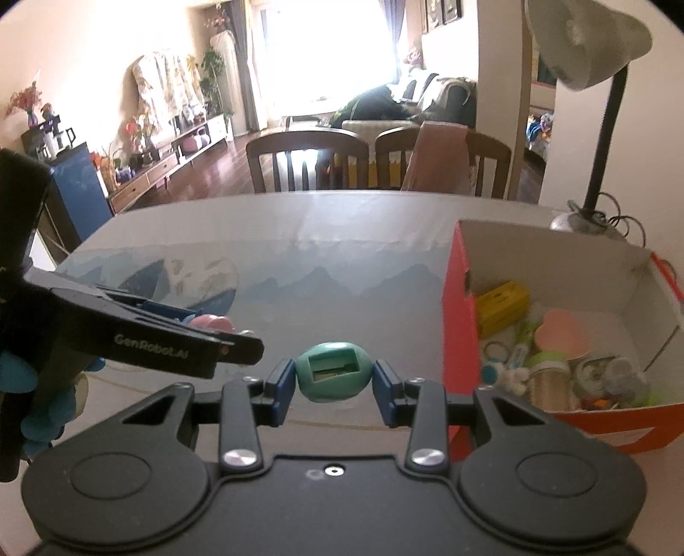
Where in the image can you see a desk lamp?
(608, 128)

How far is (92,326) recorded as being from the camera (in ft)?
0.363

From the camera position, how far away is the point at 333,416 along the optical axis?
0.891 ft

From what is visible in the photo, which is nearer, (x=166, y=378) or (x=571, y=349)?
(x=571, y=349)

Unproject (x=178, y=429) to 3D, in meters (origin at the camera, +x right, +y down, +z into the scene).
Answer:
(-0.037, 0.032, 0.063)

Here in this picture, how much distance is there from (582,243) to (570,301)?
0.273 feet

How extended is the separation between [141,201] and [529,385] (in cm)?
329.8

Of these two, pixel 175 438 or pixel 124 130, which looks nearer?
pixel 175 438

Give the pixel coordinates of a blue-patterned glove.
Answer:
(25, 385)

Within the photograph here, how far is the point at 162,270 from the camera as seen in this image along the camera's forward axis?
47.2cm

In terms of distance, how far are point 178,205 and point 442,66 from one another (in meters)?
2.873

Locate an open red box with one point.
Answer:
(459, 316)

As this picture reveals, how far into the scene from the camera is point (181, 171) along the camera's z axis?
3.215 metres

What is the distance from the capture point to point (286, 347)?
1.104 ft

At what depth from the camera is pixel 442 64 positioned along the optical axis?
2.286 meters

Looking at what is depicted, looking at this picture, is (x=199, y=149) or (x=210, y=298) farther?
(x=199, y=149)

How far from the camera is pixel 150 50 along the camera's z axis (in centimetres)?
238.6

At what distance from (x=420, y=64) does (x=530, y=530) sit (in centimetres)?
475.3

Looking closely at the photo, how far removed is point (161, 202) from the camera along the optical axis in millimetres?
2749

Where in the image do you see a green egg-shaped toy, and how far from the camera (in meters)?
(332, 371), 0.129 meters

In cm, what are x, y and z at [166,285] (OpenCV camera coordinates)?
(-25.8, -0.9, 43.9)
